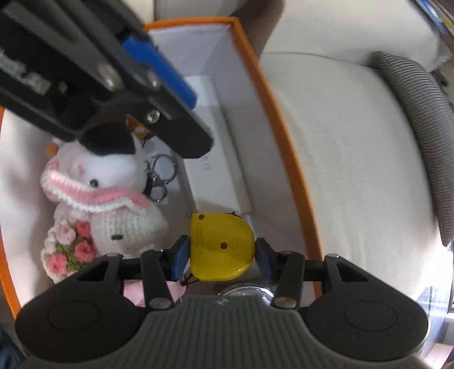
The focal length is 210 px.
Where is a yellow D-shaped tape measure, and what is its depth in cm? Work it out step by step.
Location: (221, 246)
Edges: (222, 214), (222, 280)
Span in pixels = 280 − 214 = 66 px
Real span ≈ 4.0 cm
Distance = focal length × real span ÷ span in pixels = 210 × 4.0 ÷ 66 = 12.7 cm
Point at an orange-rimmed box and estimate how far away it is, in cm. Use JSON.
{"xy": [212, 51], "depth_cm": 18.8}
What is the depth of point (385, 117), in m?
0.324
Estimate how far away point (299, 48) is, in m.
0.319
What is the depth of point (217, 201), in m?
0.193
